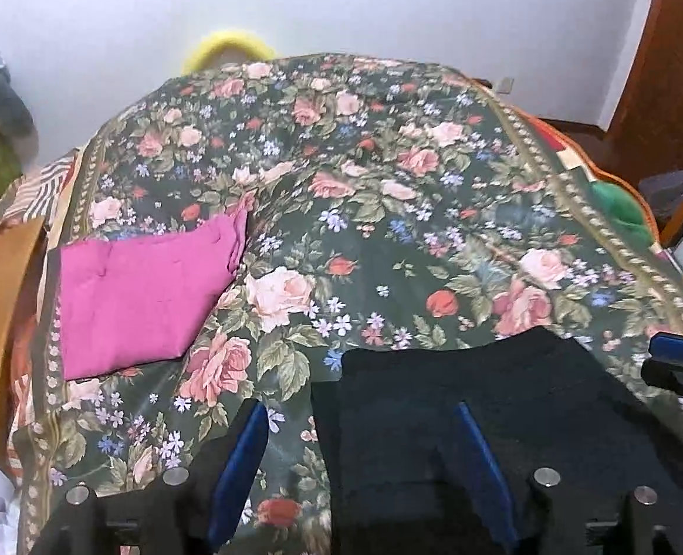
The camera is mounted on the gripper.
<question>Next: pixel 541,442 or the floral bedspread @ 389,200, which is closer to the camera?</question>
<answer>pixel 541,442</answer>
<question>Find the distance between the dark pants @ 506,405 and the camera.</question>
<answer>19.5 centimeters</answer>
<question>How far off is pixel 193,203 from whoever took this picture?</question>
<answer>46.6 centimeters</answer>
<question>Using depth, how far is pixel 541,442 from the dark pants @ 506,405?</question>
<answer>3.3 centimeters</answer>
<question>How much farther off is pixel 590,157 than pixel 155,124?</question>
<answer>109.8 centimeters</answer>
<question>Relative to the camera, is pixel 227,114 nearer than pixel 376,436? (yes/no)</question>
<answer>no</answer>
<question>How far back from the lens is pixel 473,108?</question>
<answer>50.0 centimeters</answer>
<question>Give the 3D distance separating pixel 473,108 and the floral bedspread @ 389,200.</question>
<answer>29.4 centimeters</answer>
